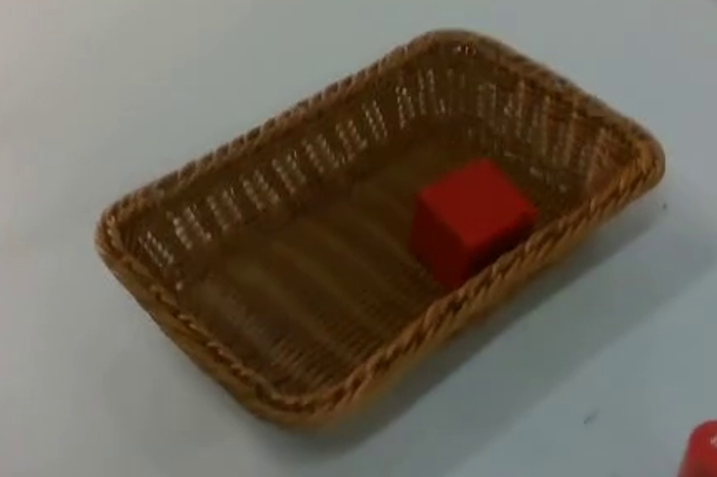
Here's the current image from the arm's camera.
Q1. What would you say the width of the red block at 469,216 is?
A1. 69 millimeters

